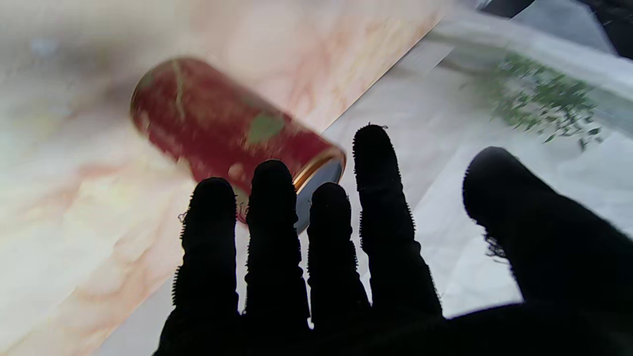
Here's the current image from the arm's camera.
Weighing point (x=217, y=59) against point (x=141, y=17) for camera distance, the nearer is point (x=141, y=17).
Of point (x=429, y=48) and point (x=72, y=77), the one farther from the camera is point (x=429, y=48).
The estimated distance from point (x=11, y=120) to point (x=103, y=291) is 245 millimeters.
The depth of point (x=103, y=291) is 333 millimeters.
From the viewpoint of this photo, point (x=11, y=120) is 180 millimeters away.
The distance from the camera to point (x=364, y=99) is 688 millimeters.
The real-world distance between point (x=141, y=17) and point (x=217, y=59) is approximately 83 millimeters.
